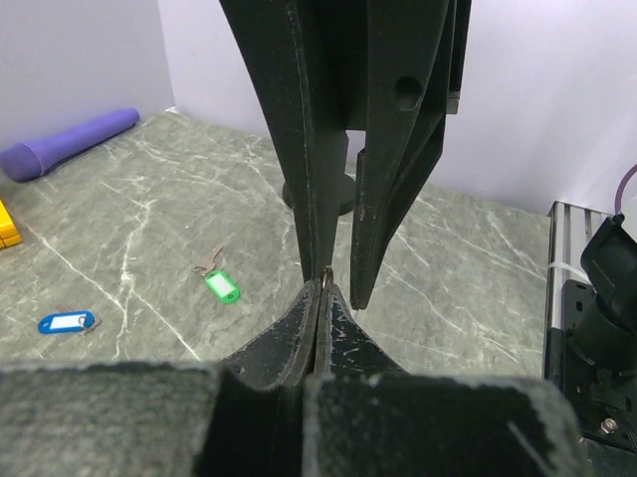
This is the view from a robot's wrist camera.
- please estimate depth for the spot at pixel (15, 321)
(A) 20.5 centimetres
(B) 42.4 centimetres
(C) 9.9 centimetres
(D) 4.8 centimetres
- (B) 42.4 centimetres
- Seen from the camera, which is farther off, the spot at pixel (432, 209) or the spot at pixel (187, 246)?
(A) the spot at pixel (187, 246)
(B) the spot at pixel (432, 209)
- (B) the spot at pixel (432, 209)
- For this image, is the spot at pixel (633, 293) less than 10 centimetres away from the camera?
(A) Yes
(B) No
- (B) No
